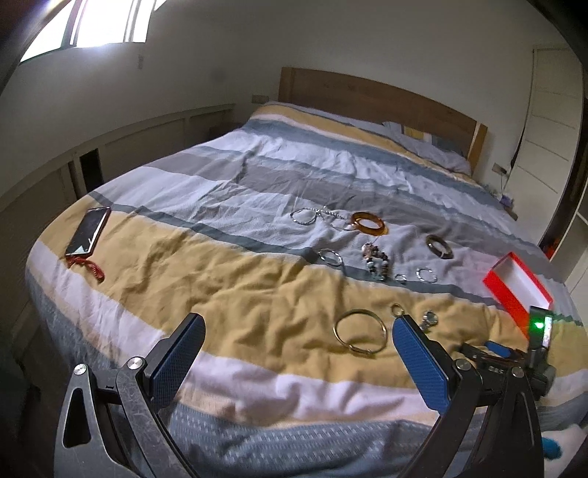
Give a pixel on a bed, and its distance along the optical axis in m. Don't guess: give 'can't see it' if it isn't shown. column 228, row 294, 0.282 m
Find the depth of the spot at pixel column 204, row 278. 0.294 m
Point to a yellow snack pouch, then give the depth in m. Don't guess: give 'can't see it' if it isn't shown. can't see it
